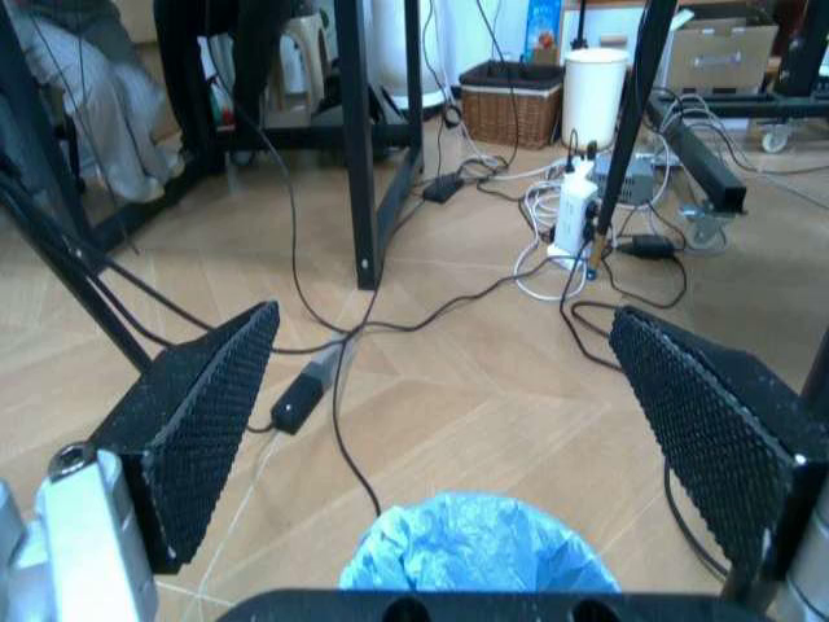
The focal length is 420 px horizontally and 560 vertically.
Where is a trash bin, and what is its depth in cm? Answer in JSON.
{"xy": [454, 543], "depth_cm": 35.2}
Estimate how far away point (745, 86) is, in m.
1.799
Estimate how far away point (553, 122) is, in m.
1.852
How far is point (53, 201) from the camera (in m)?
1.169
